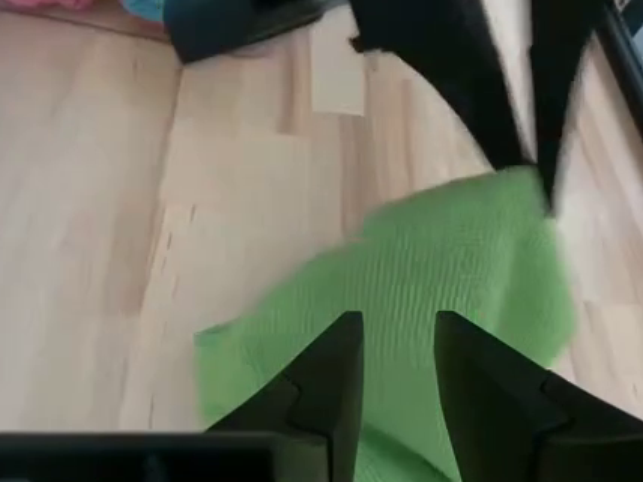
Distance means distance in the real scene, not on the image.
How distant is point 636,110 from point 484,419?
~46.1 cm
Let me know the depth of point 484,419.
Looks like 7.5 cm.
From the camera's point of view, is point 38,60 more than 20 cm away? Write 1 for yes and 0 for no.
1
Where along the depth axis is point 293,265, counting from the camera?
Depth: 29.8 cm.
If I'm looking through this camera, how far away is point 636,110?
42.4 cm from the camera.
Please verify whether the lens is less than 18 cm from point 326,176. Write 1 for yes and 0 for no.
0
